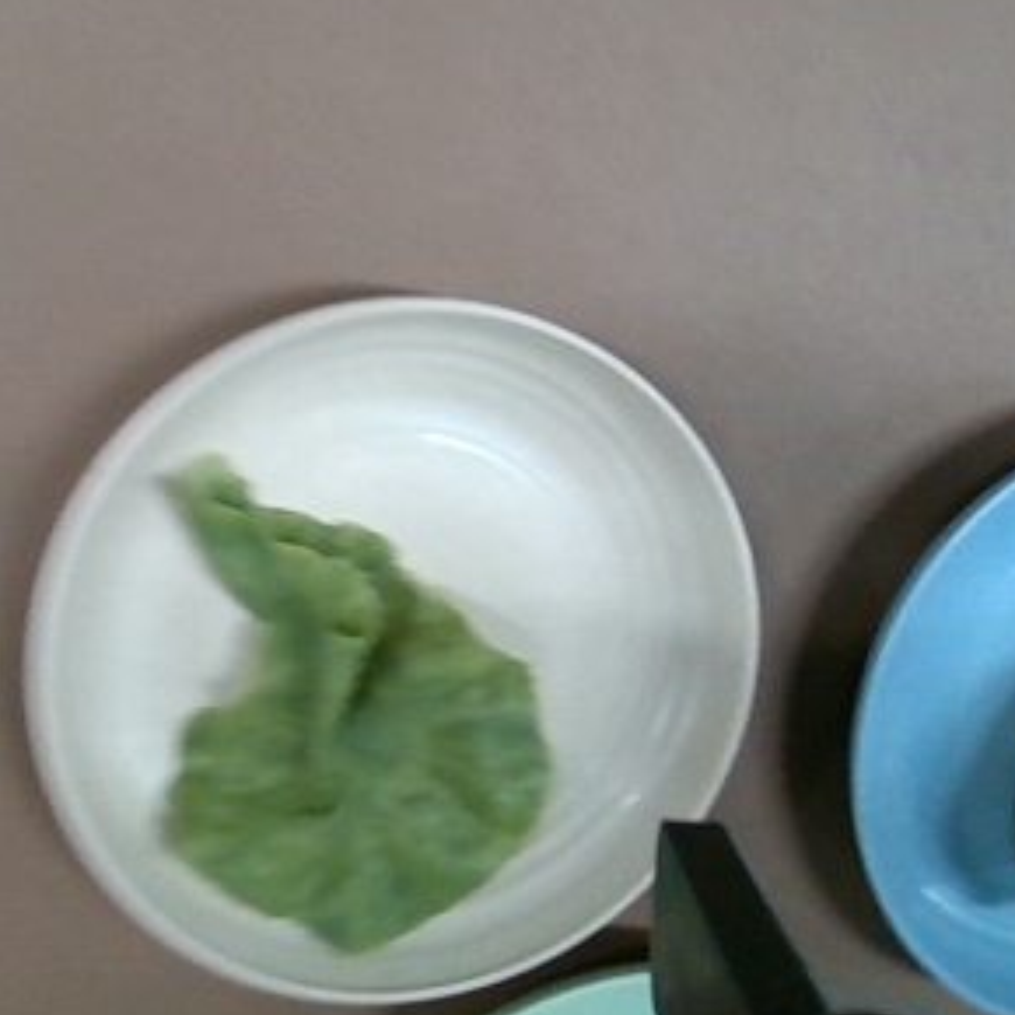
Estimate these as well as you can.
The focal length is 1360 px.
Can you confirm whether the plate at (x=523, y=463) is wider than 10 centimeters? Yes or no? -> Yes.
quick one: in the image, would the plate at (x=523, y=463) go down or up to get to the wrinkly green lettuce leaf? -> Down.
